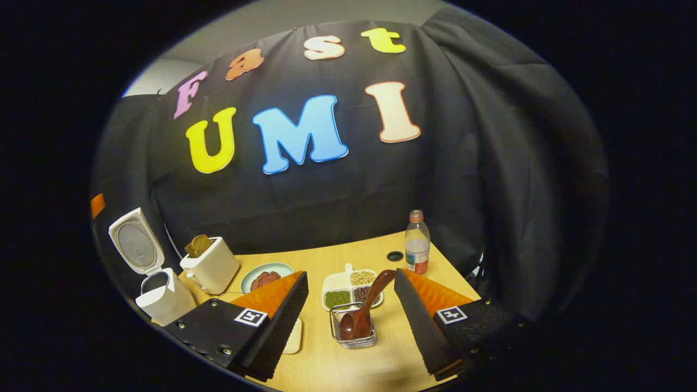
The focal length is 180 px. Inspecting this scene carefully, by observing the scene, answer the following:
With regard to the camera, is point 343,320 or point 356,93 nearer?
point 343,320

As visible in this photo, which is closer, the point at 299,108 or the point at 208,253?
the point at 208,253

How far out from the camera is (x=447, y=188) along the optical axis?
658mm

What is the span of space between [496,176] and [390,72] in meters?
0.664

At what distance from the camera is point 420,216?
360 millimetres

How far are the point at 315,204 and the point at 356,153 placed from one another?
27.7 centimetres

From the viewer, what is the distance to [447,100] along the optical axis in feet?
1.819

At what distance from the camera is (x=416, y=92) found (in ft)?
1.926

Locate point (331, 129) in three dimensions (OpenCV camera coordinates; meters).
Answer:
(-0.071, -0.301, 0.625)

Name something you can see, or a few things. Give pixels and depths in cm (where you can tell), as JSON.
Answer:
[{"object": "wooden spoon", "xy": [362, 313], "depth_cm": 23.5}, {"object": "rice cooker", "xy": [158, 296]}, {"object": "bottle", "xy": [417, 243], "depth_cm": 36.4}]

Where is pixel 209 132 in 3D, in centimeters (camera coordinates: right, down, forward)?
(-64.6, -34.6, 55.0)

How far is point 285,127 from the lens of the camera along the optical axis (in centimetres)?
60.5

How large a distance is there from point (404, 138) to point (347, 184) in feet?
1.032

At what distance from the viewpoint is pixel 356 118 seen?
24.27 inches

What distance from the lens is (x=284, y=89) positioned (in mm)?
559

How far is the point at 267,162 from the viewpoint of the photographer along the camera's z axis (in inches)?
24.97

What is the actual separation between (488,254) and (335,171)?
0.804 m

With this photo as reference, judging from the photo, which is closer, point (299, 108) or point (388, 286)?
point (388, 286)
